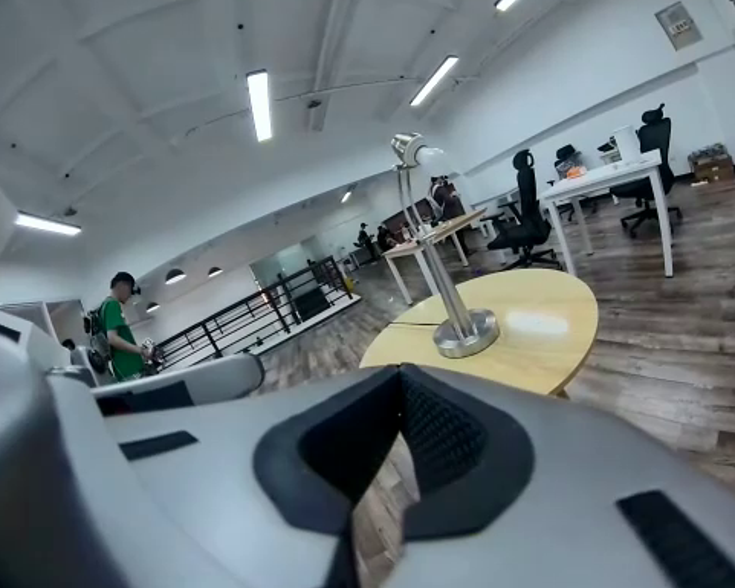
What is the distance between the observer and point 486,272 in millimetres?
2666

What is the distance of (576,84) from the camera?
1.704 meters

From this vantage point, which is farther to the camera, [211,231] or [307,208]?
[307,208]

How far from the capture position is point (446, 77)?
3.074 meters

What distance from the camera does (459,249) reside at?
3.219 m

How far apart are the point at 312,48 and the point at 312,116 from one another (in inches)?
54.96

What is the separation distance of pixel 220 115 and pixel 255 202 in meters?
1.614

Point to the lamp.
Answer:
(436,257)

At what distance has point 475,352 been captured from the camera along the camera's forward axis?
1.475 ft

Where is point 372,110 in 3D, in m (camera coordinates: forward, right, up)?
(3.938, -0.004, 3.835)

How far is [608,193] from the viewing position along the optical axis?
7.515 feet

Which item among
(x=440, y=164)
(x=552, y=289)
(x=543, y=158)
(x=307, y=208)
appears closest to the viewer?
(x=440, y=164)

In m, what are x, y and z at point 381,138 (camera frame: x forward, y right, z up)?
(4.387, 0.233, 3.438)

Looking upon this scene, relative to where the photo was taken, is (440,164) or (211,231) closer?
(440,164)

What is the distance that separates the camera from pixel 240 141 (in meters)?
3.511

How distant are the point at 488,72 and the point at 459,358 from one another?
5.277 metres

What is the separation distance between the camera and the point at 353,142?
4.242 meters

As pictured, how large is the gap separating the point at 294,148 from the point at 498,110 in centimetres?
416.0
